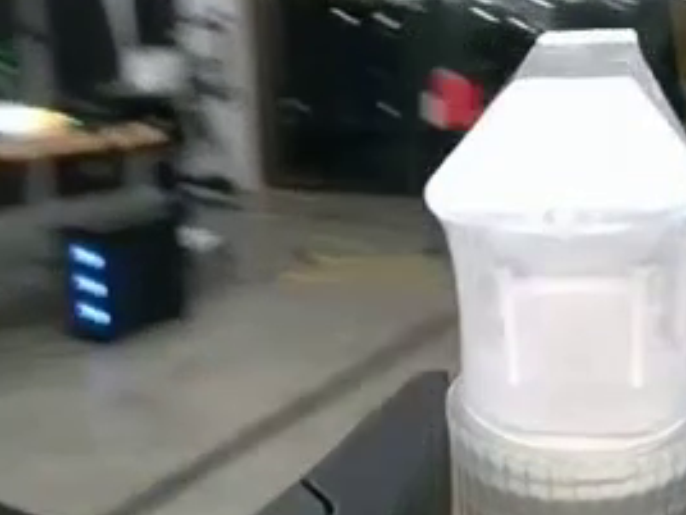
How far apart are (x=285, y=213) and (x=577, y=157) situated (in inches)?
225.01

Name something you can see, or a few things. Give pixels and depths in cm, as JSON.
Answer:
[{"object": "white cap", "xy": [566, 188], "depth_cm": 7.5}]

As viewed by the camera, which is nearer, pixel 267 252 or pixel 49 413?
pixel 49 413

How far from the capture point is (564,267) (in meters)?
0.077

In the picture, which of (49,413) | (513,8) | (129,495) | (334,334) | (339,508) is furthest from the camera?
(513,8)

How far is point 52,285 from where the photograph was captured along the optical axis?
3.940 m

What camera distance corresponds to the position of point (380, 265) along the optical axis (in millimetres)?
4619

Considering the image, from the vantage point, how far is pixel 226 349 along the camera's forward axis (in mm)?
3480

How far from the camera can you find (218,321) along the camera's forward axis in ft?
12.614

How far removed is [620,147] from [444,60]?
5276 millimetres

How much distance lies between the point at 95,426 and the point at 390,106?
317.7 centimetres

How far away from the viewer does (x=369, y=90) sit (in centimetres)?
548.3

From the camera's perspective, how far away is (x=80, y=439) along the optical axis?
279.5 centimetres

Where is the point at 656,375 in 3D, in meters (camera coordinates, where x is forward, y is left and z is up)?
(0.081, -0.032, -0.012)

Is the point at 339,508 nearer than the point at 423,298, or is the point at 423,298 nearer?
the point at 339,508

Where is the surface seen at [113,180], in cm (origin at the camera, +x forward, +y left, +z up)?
(396.9, 98.9, 34.0)

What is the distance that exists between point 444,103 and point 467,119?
0.148 m

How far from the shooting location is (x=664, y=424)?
0.269 ft
